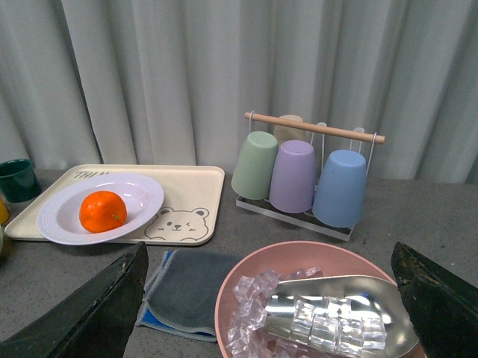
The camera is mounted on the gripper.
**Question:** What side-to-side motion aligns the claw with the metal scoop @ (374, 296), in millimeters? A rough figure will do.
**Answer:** Right by 130 millimeters

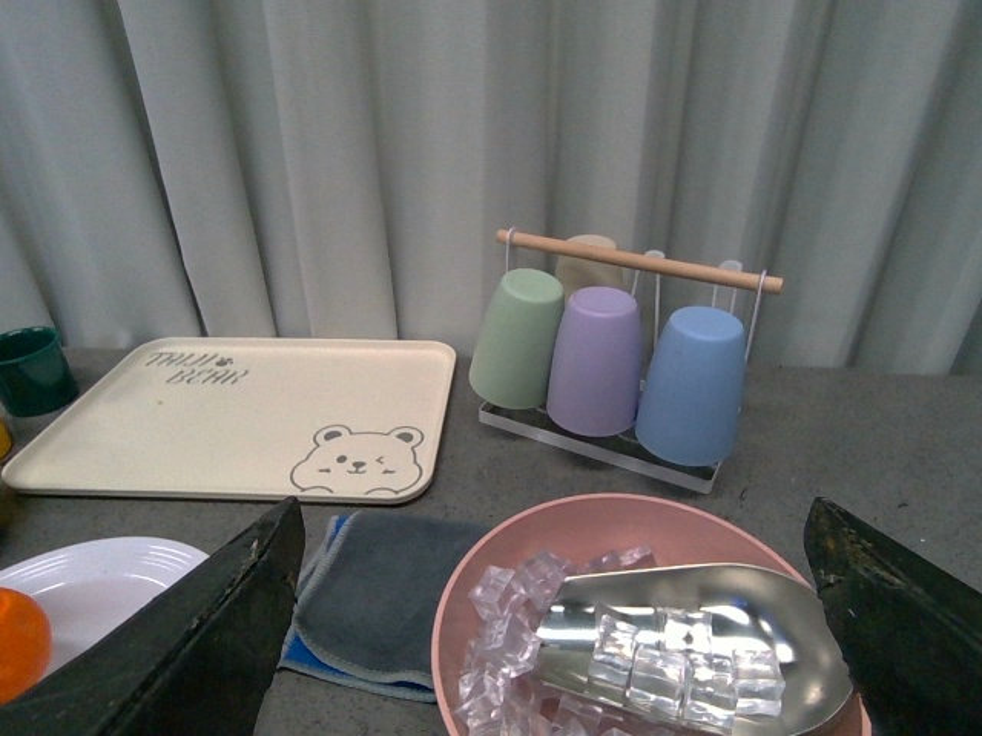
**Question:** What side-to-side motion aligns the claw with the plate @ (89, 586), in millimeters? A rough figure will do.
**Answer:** Left by 288 millimeters

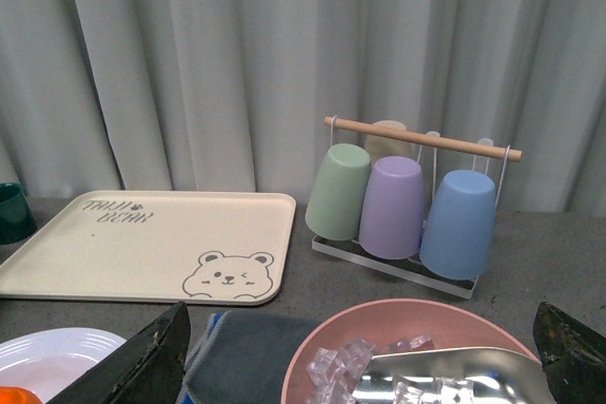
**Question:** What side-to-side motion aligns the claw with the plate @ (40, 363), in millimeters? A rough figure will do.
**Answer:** Left by 289 millimeters

